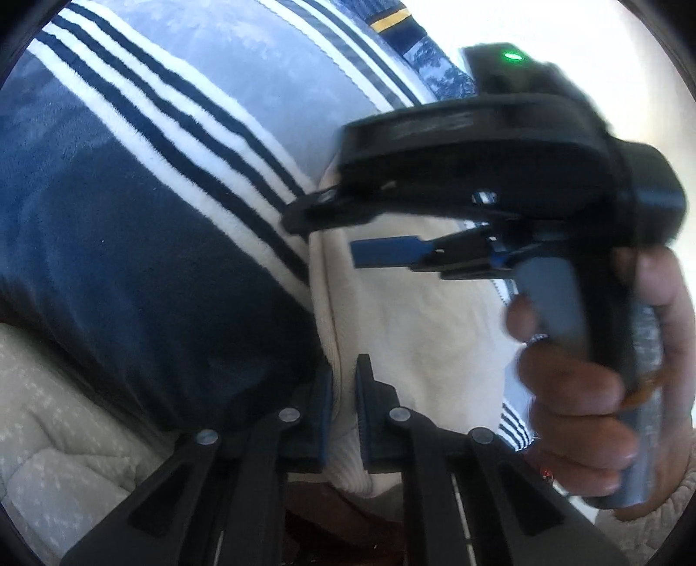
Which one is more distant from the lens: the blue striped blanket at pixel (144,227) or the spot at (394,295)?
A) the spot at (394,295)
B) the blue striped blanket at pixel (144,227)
A
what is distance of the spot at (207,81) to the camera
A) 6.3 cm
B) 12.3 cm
B
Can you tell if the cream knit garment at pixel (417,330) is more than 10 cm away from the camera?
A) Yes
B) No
A
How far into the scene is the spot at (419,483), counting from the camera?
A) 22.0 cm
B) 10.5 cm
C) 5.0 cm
C
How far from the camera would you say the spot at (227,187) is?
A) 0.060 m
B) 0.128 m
B
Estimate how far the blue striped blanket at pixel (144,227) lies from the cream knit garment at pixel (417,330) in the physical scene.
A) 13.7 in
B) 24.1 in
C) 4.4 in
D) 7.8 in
D
